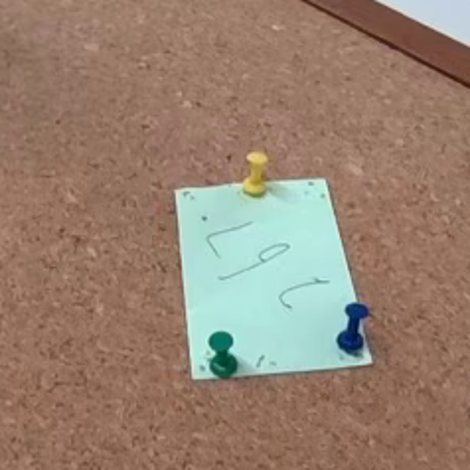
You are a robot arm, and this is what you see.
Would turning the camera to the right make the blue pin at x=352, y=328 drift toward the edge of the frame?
no
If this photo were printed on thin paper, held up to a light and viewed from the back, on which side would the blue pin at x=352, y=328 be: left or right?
left
